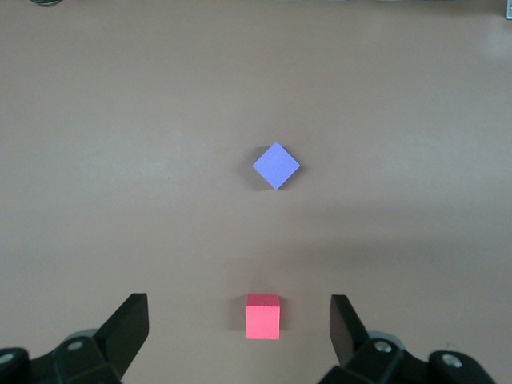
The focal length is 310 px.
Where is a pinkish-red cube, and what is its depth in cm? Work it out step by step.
Position in the image: (264, 308)
Edge pixels: (262, 294), (262, 338)
Apparent size = 338 - 294 = 44 px
Real size ≈ 7.8 cm
Depth = focal length × real size / apparent size = 310 × 7.8 / 44 = 55.0 cm
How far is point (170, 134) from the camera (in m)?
0.598
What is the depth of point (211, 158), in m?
0.601
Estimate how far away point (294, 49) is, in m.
0.592
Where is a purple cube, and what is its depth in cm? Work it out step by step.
Position in the image: (276, 164)
Edge pixels: (264, 178), (288, 153)
Apparent size = √((288 - 264)² + (178 - 153)²) = 35 px
Real size ≈ 6.0 cm
Depth = focal length × real size / apparent size = 310 × 6.0 / 35 = 53.1 cm
